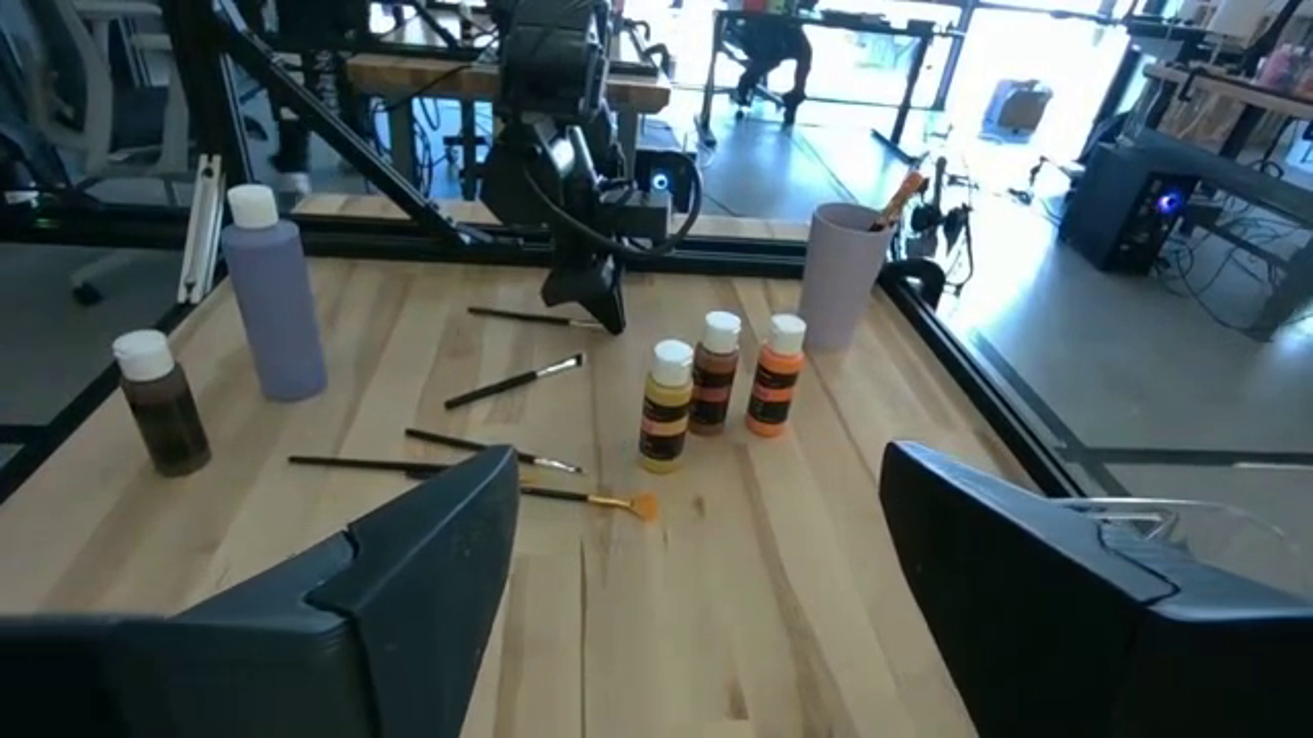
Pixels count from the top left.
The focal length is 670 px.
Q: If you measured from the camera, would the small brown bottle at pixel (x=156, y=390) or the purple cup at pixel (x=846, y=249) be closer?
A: the small brown bottle
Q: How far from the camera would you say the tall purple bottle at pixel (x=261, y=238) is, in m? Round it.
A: approximately 0.45 m
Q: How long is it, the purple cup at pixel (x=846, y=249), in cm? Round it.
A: approximately 14 cm
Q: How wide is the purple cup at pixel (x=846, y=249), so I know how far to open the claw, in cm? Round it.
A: approximately 6 cm
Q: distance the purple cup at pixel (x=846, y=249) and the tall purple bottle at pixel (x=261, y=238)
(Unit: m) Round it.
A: approximately 0.47 m
